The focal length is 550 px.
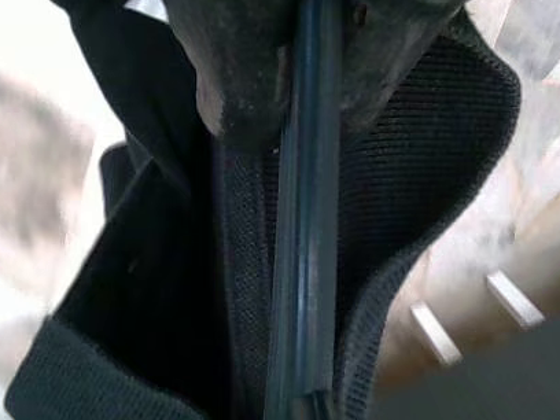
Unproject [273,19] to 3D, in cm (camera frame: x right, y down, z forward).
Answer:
(-0.1, -2.2, 6.2)

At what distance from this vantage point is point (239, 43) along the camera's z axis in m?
0.064

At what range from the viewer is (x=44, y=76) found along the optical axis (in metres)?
0.771

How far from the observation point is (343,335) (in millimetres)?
90

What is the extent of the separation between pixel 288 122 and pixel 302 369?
0.032 meters

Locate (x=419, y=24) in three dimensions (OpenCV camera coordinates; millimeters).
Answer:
(16, -21, 62)

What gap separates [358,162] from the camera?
0.100m

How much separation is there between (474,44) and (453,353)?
112.0cm

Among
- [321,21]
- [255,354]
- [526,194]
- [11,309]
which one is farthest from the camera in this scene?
[526,194]

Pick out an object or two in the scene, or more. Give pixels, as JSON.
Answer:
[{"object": "hanger", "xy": [304, 260]}]

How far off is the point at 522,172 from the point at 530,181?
0.040 metres

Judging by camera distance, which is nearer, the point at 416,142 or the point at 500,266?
the point at 416,142

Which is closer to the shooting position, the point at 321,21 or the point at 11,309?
the point at 321,21

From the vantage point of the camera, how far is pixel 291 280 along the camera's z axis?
0.238 feet

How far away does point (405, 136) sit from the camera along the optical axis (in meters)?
0.102

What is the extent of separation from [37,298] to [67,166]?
0.862ft

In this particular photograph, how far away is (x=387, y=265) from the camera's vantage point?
0.102m

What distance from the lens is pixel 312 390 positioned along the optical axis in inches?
2.77
